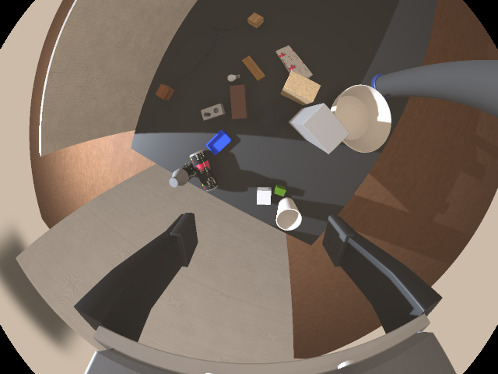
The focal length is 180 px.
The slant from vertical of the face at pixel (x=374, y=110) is 15°.
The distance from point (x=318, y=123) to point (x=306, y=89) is 13.4 centimeters.
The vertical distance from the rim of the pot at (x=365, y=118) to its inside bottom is 10.0 centimeters.
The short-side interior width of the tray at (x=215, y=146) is 3.8 centimeters.
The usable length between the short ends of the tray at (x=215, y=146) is 6.6 centimeters.
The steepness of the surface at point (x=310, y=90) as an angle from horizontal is 0°.
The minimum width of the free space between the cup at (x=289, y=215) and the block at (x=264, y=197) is 2.7 centimeters.
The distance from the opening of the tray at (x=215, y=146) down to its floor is 0.8 centimeters.
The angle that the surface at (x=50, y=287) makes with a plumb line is 0°.
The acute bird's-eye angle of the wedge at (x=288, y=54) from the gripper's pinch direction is 59°.
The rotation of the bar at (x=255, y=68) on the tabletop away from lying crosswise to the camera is 55°.
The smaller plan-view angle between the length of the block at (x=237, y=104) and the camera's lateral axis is 87°.
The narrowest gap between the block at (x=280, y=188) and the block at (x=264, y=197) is 1.1 centimeters.
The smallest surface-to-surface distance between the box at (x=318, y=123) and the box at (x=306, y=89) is 1.2 centimeters.
